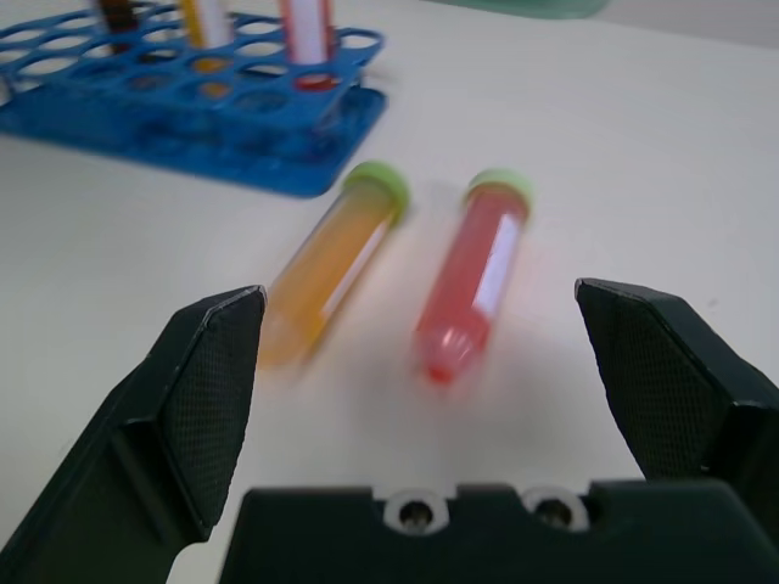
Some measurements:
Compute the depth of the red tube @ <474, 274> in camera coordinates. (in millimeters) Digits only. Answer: 193
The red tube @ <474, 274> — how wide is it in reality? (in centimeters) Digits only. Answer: 2.7
